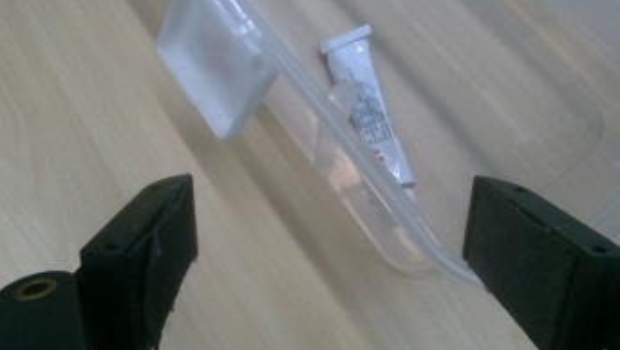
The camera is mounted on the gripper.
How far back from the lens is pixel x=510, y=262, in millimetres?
Its depth is about 86 millimetres.

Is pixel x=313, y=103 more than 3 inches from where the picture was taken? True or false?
True.

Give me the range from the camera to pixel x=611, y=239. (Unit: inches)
About 9.5 inches.

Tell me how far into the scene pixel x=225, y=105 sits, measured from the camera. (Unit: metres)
Pixel x=225, y=105 sits about 0.192 metres away.

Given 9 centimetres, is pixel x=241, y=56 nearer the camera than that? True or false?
False.

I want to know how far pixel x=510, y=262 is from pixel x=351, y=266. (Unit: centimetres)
Straight line: 15.0 centimetres.

